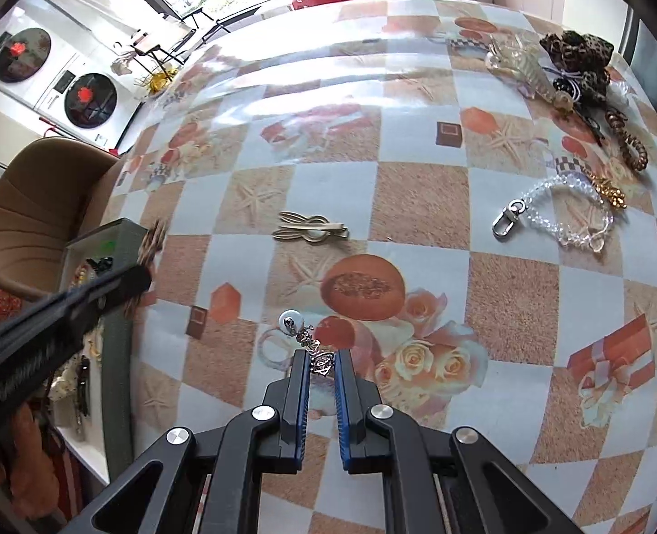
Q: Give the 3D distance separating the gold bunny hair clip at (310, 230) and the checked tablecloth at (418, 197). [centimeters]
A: It's about 8 centimeters.
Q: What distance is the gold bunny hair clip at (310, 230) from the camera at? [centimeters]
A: I'd say 19 centimeters.
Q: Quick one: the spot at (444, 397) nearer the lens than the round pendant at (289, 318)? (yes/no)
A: Yes
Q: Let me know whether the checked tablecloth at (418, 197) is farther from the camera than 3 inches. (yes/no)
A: Yes
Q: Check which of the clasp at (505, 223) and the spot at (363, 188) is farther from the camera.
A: The spot at (363, 188) is the more distant one.
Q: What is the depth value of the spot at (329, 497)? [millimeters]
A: Depth: 136 millimeters.
